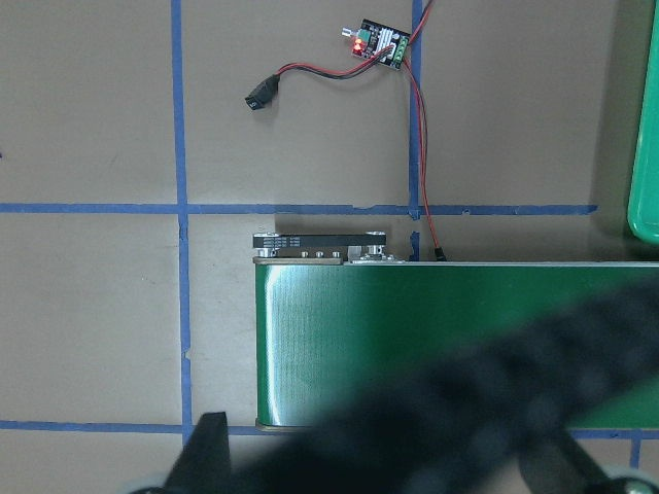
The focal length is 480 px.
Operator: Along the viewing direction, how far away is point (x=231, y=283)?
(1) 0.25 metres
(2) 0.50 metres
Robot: (2)
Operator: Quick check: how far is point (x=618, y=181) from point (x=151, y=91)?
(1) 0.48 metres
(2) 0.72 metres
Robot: (1)
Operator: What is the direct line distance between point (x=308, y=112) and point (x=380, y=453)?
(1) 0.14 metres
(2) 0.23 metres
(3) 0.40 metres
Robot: (3)
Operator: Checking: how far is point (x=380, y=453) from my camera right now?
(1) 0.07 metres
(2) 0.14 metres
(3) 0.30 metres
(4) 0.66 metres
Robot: (2)
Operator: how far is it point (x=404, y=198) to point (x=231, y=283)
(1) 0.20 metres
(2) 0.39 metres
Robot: (1)
